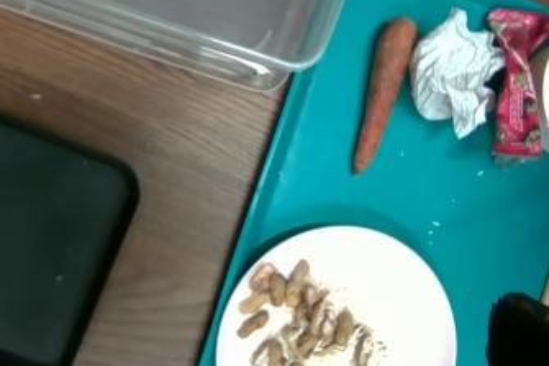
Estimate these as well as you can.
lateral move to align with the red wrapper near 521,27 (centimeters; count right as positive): 22.6
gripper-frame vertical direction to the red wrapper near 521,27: down
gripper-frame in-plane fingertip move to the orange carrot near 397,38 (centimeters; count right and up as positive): 12.3, -4.9
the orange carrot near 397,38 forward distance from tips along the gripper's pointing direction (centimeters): 32.7
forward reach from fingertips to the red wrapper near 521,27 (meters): 0.343
